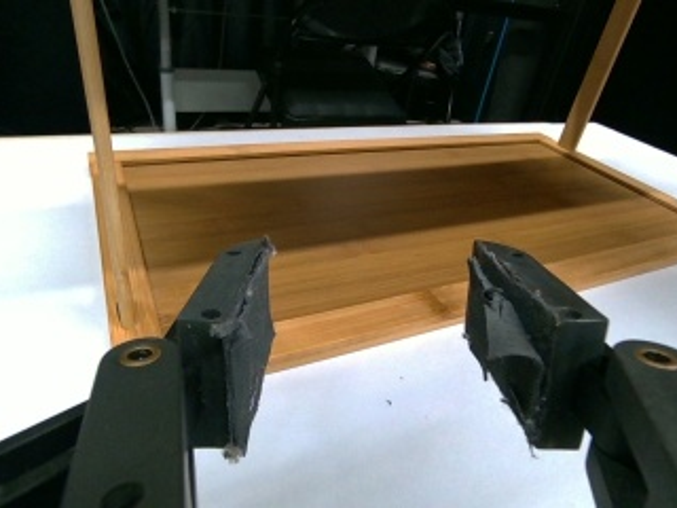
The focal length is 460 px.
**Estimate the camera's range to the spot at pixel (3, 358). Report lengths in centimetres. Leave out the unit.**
18.2

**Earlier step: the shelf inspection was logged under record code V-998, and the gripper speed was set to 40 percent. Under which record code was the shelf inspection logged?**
The shelf inspection was logged under record code V-998.

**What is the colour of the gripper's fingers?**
Black or dark grey.

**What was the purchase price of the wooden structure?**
The purchase price of the wooden structure cannot be determined from the photo.

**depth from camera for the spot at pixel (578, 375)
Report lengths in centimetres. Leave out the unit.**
7.6

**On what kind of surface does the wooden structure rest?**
A flat white surface.

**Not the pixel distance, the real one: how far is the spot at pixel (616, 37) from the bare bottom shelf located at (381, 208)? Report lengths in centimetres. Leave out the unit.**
30.7

